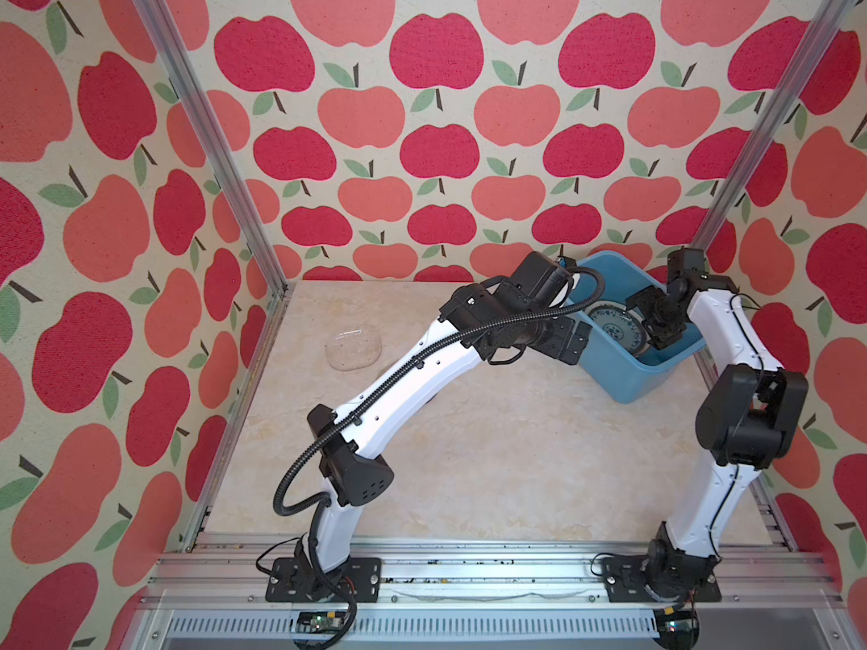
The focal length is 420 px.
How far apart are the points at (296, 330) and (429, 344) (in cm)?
76.9
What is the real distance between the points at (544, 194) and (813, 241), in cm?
55.9
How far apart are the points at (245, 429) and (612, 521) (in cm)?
81.3
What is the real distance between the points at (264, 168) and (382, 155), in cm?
28.5
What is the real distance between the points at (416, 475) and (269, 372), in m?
0.465
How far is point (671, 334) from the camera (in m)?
0.853
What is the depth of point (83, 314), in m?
0.610
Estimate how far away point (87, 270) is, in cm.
61.4
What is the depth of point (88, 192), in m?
0.620
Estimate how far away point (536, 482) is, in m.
0.873
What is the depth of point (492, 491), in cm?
86.0
